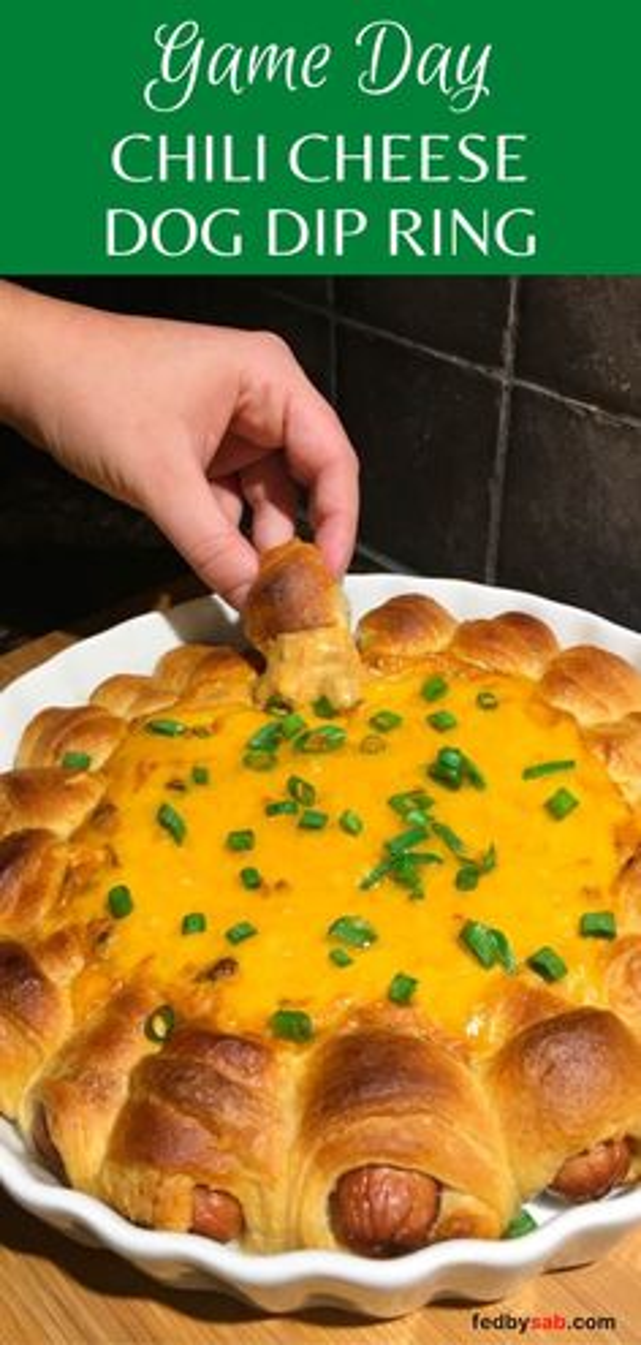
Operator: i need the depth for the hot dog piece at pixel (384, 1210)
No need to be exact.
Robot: Roughly 478 millimetres
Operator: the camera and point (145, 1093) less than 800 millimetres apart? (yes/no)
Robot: Yes
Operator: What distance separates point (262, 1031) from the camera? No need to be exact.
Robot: Roughly 506 millimetres
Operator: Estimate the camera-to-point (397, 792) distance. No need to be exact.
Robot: Roughly 559 millimetres
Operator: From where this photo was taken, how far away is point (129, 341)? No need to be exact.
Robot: Roughly 640 millimetres
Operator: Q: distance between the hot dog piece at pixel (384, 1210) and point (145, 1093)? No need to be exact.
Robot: Roughly 66 millimetres
